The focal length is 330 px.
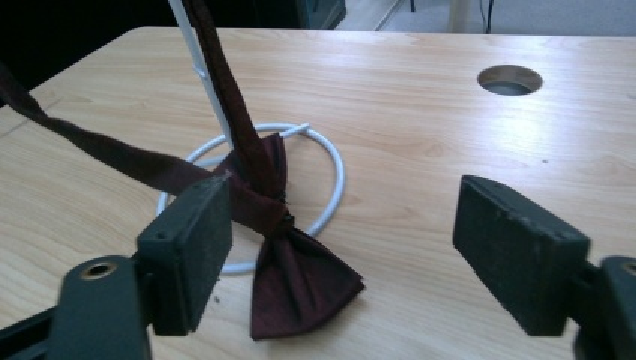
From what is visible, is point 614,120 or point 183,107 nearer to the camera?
point 614,120

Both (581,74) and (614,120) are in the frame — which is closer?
(614,120)

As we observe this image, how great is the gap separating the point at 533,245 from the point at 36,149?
41.3 cm

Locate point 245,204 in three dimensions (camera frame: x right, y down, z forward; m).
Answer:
(-0.040, 0.014, 0.180)

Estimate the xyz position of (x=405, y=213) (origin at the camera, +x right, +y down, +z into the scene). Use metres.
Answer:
(0.054, 0.021, 0.200)

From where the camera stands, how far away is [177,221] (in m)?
0.072

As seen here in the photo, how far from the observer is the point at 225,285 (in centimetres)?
18.6

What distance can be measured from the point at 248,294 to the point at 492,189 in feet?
0.458

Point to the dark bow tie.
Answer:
(285, 276)

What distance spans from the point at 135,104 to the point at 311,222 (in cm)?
26.5

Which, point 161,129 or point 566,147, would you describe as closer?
point 566,147

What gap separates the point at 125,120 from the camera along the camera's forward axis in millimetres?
330

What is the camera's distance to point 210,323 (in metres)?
0.173

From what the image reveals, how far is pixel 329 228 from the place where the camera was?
20.2 centimetres

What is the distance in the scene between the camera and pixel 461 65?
301 millimetres

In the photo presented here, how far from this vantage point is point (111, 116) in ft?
1.118

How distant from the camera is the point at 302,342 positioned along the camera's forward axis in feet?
0.521

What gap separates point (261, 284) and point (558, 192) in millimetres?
182
